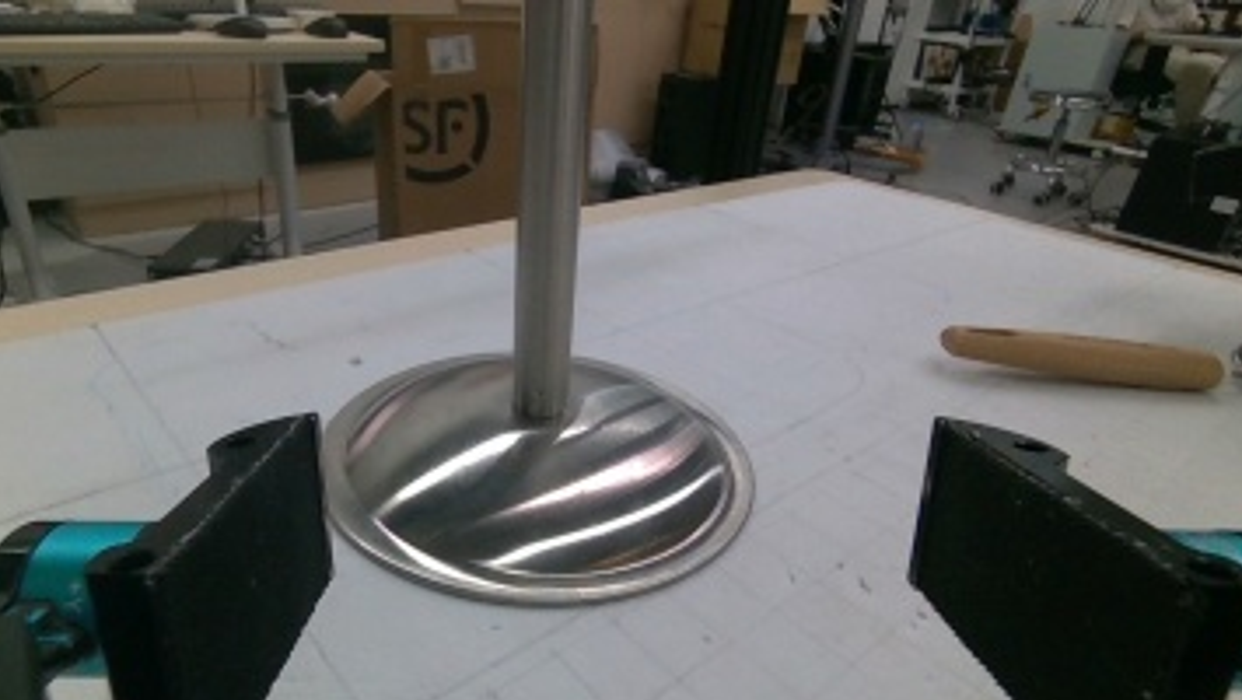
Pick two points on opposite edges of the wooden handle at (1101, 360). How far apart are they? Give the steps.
Real span: about 12.5 cm
Endpoints: (941, 342), (1223, 374)
Span in pixels = sqrt((1223 - 941)^2 + (374 - 342)^2) = 284 px
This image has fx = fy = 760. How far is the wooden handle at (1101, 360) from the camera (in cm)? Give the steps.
Distance from the camera = focal length * real span / span in pixels = 760 * 12.5 / 284 = 33.5 cm
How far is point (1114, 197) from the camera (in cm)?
332.6
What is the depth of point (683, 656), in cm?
19.6
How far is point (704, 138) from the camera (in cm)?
314.5
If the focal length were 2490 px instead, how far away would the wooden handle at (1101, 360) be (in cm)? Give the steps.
Distance from the camera = focal length * real span / span in pixels = 2490 * 12.5 / 284 = 109.6 cm
